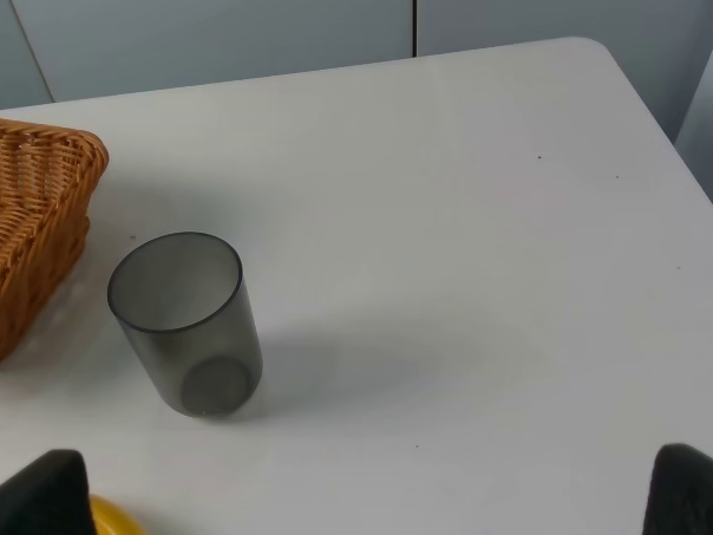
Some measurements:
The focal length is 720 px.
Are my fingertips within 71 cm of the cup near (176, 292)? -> yes
